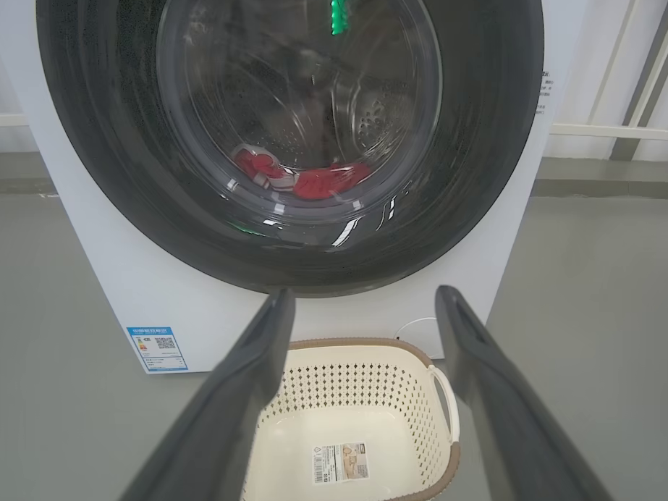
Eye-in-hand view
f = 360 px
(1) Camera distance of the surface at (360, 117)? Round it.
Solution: 45 cm
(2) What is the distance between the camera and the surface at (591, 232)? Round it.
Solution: 98 cm
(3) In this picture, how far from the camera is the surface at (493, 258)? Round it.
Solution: 51 cm
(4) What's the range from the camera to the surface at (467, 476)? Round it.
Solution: 50 cm
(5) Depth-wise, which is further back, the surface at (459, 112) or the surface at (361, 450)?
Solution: the surface at (361, 450)
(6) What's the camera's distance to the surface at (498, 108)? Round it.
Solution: 34 cm
